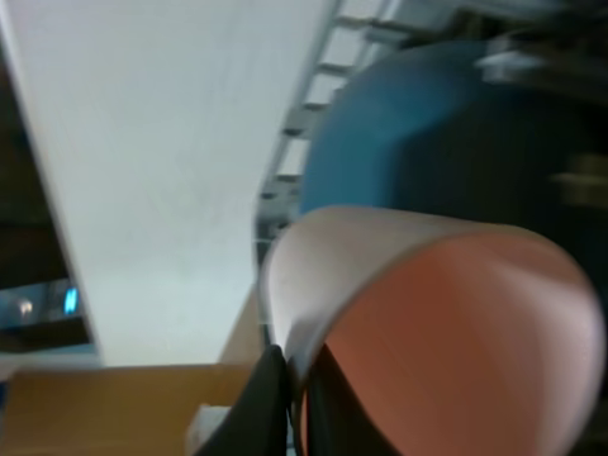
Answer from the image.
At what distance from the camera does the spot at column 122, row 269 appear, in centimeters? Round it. The spot at column 122, row 269 sits about 79 centimeters away.
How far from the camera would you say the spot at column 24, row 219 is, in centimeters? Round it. Estimated at 147 centimeters.
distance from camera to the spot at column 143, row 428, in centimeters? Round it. It's roughly 122 centimeters from the lens.
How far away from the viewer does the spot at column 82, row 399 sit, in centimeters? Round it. Roughly 121 centimeters from the viewpoint.
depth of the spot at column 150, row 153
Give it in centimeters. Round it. Somewhere near 54 centimeters.
